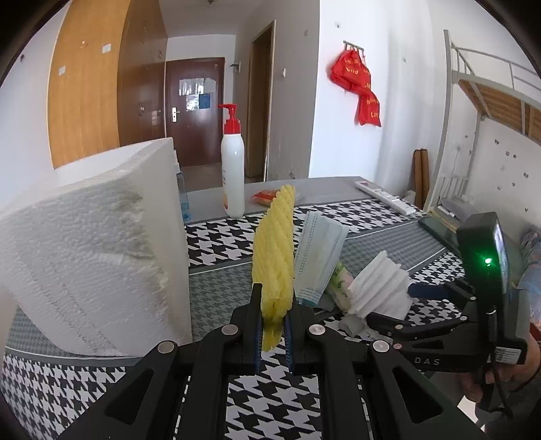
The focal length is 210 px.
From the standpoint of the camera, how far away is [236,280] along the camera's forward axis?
9.52 inches

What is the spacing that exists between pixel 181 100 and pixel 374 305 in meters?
3.822

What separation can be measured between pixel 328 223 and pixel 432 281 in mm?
202

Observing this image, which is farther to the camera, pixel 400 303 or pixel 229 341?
pixel 400 303

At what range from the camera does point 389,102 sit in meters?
1.296

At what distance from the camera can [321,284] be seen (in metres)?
0.186

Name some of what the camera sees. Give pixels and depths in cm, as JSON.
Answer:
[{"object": "yellow ribbed sponge", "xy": [273, 250], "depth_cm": 10.6}, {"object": "houndstooth tablecloth", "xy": [271, 399], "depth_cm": 12.8}, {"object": "big white paper roll", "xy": [94, 254], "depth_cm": 8.1}]

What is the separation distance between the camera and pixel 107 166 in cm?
17.2

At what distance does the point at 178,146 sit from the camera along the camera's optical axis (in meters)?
3.137

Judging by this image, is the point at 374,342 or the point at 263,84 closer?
the point at 374,342

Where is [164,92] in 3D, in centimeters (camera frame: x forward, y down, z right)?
(248.6, -236.5, -178.0)

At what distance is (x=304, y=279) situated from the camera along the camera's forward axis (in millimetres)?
197

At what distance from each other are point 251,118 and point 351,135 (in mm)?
1547

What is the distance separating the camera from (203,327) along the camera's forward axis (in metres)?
0.183

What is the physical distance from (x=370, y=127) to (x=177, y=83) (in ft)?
10.232

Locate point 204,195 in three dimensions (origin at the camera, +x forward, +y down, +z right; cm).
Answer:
(44.7, -9.0, -15.2)

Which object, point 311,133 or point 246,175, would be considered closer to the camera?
point 311,133

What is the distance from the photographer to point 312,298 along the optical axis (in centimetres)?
18.1
